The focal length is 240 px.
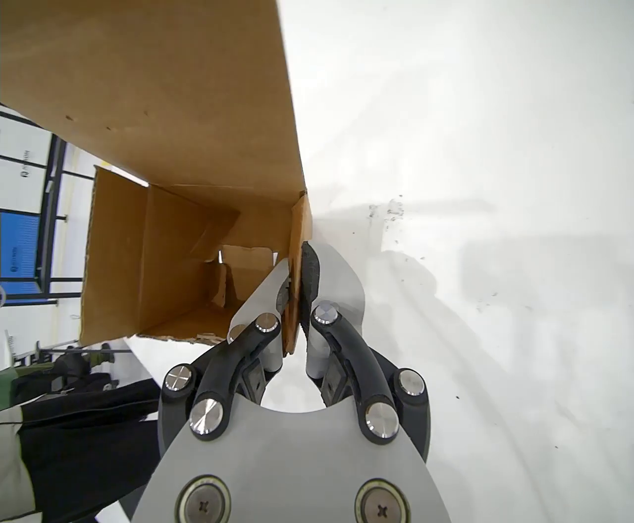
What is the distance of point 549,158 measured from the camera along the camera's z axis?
0.373 ft

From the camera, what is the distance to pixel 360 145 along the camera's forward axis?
176 millimetres

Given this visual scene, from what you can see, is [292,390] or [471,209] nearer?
[471,209]

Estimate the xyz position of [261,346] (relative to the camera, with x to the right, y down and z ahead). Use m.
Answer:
(-0.014, 0.031, 0.079)

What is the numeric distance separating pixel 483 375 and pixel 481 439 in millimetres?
35

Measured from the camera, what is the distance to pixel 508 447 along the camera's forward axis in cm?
11.3

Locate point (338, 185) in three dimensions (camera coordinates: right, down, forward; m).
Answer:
(0.026, -0.051, 0.184)

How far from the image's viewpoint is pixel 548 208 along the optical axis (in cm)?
11.3

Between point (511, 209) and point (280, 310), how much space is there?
13.4 cm

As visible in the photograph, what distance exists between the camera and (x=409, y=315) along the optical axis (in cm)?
14.8

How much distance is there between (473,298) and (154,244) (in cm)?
20.4

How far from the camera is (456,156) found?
140 mm

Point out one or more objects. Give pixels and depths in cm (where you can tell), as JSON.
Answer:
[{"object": "white table", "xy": [470, 148], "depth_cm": 13.5}, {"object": "carton", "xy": [168, 99]}]

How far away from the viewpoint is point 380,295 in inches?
6.28

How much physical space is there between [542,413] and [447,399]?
0.150ft

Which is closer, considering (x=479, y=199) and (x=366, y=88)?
(x=479, y=199)

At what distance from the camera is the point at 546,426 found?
0.343ft

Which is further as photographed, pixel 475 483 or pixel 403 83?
pixel 403 83
